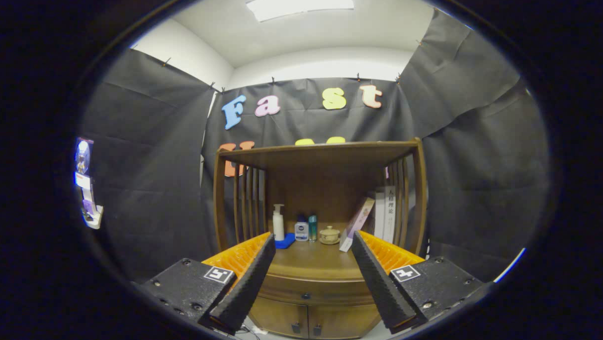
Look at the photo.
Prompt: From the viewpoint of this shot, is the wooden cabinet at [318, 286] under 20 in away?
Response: yes

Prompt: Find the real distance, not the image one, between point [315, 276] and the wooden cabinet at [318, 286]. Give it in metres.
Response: Taking depth into account, point [315, 276] and the wooden cabinet at [318, 286] are 0.044 m apart.

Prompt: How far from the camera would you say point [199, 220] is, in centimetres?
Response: Point [199, 220] sits 99.1 cm from the camera.

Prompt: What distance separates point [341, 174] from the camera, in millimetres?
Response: Seen from the camera, point [341, 174] lies at a depth of 670 mm.

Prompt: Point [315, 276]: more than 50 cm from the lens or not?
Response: no

